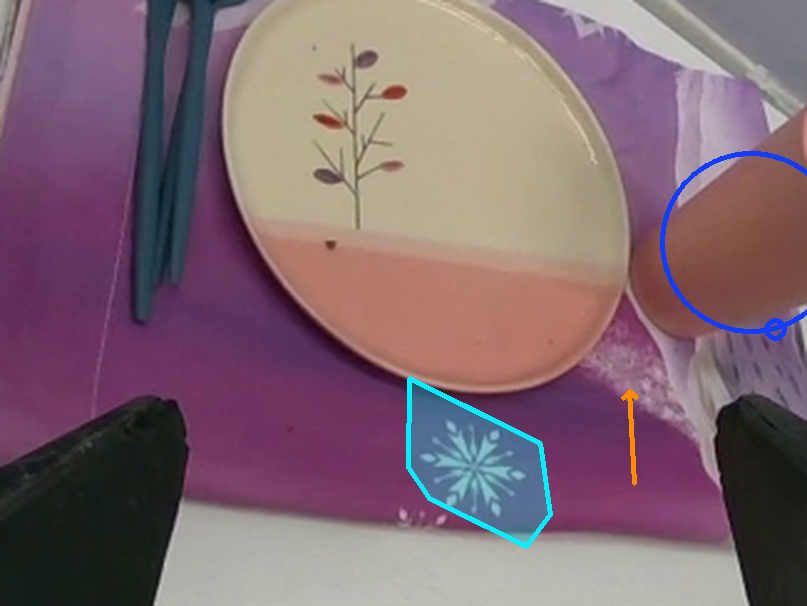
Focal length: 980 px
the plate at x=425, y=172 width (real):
208 mm
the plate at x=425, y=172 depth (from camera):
440 mm
